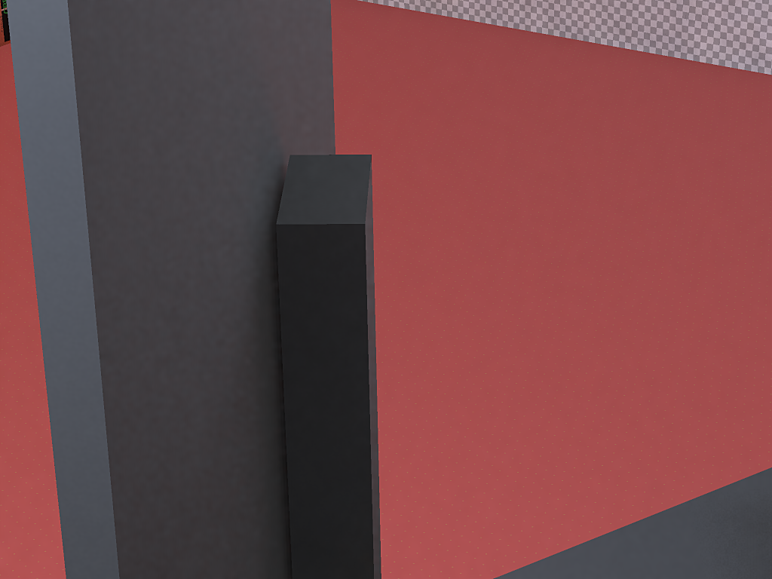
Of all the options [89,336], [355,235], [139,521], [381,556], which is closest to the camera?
[89,336]

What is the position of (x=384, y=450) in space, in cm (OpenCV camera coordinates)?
(-0.2, 20.4, 245.0)

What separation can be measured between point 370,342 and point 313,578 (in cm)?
7.7

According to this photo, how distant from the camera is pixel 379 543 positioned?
2.100 ft

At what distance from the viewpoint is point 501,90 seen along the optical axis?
12.212 feet

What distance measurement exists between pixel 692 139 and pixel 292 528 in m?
2.950

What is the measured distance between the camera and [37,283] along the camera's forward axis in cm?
26.9

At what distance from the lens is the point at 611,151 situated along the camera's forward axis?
3409 millimetres

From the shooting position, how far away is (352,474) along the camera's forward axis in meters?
0.576

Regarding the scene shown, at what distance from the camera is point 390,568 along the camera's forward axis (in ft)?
7.227

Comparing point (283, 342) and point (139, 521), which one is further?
point (283, 342)

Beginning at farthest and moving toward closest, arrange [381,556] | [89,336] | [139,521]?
[381,556]
[139,521]
[89,336]

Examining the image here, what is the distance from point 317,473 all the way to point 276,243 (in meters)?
0.071

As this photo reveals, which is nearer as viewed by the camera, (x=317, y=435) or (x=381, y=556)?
(x=317, y=435)

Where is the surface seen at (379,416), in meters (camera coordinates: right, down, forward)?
(-0.008, 0.166, 2.533)

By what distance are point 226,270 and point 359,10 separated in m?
3.841

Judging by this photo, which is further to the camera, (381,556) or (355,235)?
(381,556)

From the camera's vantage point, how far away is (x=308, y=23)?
2.295 feet

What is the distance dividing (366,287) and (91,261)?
28.4 cm

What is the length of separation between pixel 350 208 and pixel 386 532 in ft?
5.733

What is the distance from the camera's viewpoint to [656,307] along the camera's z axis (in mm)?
2821

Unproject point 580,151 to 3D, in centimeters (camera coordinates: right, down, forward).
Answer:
(34.4, -24.4, 341.2)

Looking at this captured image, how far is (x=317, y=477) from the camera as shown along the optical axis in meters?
0.576
